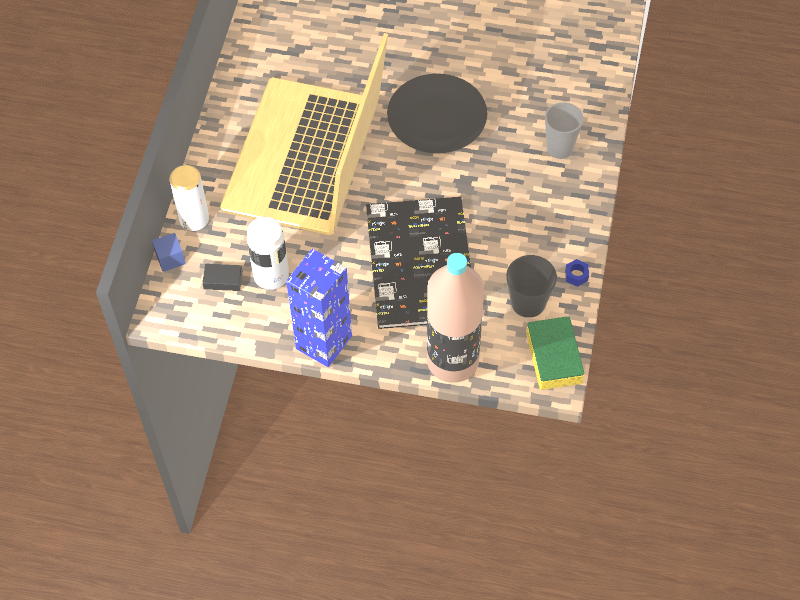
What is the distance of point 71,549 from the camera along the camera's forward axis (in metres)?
3.318

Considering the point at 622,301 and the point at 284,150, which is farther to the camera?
the point at 622,301

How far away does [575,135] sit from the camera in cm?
271.7

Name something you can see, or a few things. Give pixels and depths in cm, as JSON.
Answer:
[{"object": "book", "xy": [411, 254], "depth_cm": 266.1}, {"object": "cube", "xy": [168, 252], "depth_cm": 263.4}]

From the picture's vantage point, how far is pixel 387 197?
2.739 metres

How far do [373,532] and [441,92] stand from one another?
1.026 meters

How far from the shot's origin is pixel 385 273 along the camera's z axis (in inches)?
104.01

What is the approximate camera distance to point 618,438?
11.287 ft

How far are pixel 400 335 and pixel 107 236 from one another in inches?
53.73

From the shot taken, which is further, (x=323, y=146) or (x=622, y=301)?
(x=622, y=301)

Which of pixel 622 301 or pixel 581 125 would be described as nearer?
pixel 581 125

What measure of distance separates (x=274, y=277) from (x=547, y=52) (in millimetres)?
725

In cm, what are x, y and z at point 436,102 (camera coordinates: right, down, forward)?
(6.8, -36.8, 284.2)

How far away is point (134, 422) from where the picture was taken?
347.4 centimetres

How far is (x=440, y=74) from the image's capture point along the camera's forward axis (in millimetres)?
2855

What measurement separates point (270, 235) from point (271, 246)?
1.8cm

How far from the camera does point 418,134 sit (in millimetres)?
2805

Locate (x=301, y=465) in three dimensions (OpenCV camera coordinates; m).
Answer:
(-0.221, 0.371, 3.415)
